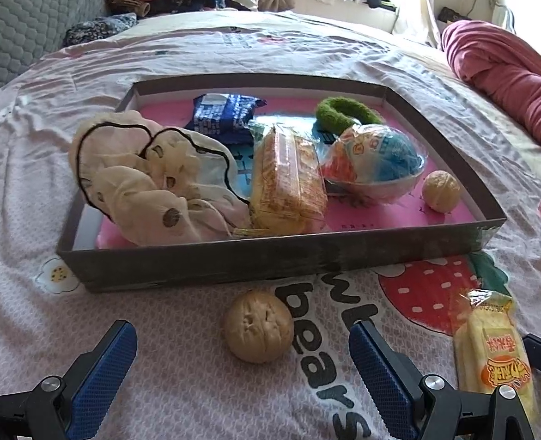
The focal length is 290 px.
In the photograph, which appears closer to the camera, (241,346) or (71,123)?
(241,346)

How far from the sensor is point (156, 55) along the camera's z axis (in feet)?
1.362

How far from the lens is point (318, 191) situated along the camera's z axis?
0.163 metres

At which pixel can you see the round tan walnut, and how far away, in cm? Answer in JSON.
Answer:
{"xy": [258, 326], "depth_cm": 11.7}

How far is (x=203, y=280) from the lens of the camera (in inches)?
5.68

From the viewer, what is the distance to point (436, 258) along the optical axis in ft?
0.577

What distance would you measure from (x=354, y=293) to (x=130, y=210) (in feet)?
0.415

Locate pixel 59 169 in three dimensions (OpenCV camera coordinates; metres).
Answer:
(-0.185, -0.050, 0.201)

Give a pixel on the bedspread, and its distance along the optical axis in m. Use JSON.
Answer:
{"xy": [181, 412], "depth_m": 0.098}

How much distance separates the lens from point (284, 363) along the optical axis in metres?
0.124

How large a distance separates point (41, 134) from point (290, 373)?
1.116ft

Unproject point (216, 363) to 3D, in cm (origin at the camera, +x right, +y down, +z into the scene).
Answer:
(-2.4, 6.6, 11.9)

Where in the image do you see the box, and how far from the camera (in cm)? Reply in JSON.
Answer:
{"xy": [277, 253], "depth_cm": 14.0}

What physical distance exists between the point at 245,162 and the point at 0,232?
8.10 inches

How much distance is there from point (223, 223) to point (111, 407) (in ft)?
0.357

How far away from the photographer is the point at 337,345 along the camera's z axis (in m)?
0.133

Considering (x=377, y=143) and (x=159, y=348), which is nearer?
(x=159, y=348)

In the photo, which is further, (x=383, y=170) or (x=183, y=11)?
(x=183, y=11)

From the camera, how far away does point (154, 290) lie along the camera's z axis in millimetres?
141

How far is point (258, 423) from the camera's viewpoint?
99 millimetres
